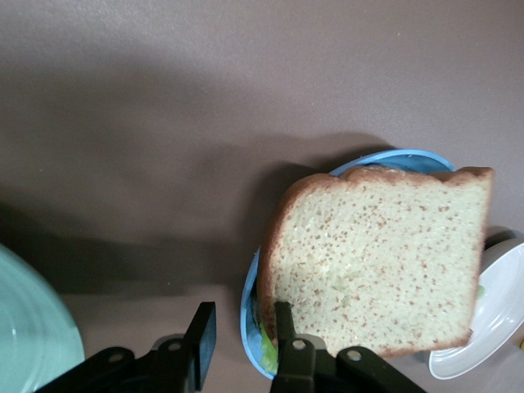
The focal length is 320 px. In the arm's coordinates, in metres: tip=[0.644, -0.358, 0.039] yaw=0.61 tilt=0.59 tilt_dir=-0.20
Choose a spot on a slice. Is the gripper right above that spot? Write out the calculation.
Slice: pixel (372, 250)
Spot straight below the gripper: (218, 269)
Gap right in the picture: about 0.070 m
Gap up in the picture: about 0.028 m
Picture right, in the arm's axes = (cos(yaw), sin(yaw)) = (cos(0.61), sin(0.61)) = (0.820, 0.573)
Picture up, in the arm's axes = (-sin(yaw), cos(yaw)) = (-0.573, 0.820)
Move = gap right * picture right + gap up * picture up = 0.070 * (0.820, 0.573) + 0.028 * (-0.573, 0.820) = (0.041, 0.063) m
Target = tip + move = (0.644, -0.358) + (0.041, 0.063) = (0.685, -0.295) m
Distance to move = sqrt(0.041^2 + 0.063^2) = 0.075 m
Lined up (within 0.02 m)? 0.075 >= 0.02, so no
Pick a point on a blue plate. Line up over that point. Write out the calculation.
Blue plate: pixel (422, 161)
Spot straight below the gripper: (218, 269)
Gap right in the picture: about 0.142 m
Gap up in the picture: about 0.052 m
Picture right, in the arm's axes = (cos(yaw), sin(yaw)) = (cos(0.61), sin(0.61)) = (0.820, 0.573)
Picture up, in the arm's axes = (-sin(yaw), cos(yaw)) = (-0.573, 0.820)
Move = gap right * picture right + gap up * picture up = 0.142 * (0.820, 0.573) + 0.052 * (-0.573, 0.820) = (0.087, 0.124) m
Target = tip + move = (0.644, -0.358) + (0.087, 0.124) = (0.731, -0.234) m
Distance to move = sqrt(0.087^2 + 0.124^2) = 0.151 m
Already lined up (within 0.02 m)? 0.151 >= 0.02, so no
